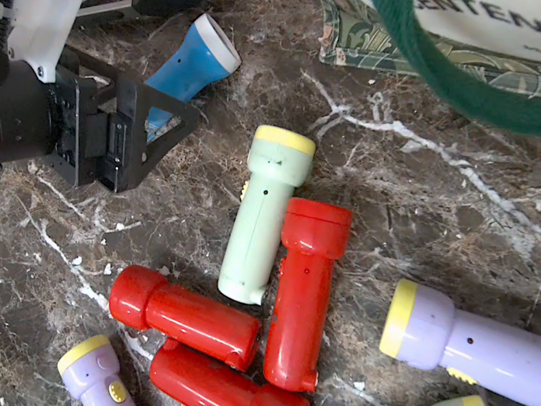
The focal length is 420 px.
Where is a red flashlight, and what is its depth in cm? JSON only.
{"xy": [315, 231], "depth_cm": 27.8}
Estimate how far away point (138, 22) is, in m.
0.421
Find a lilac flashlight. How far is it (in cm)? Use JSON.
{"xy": [90, 364], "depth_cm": 34.3}
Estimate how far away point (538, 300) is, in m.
0.256
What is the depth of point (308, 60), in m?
0.340
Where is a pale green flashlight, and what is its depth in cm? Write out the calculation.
Location: (282, 151)
Edges: (238, 301), (288, 131)
Size in pixels = √((288 − 238)² + (301 − 131)²) = 177 px
Actual size ≈ 11.8 cm
Distance = focal length × actual size ÷ size in pixels = 420 × 11.8 ÷ 177 = 28.0 cm
